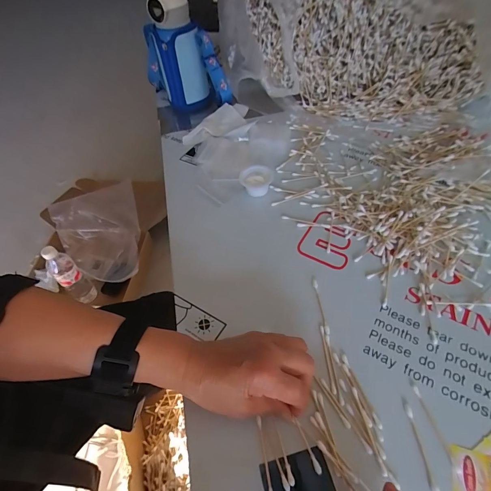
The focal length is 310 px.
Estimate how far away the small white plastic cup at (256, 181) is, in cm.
49.4
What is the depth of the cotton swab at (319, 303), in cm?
37.1
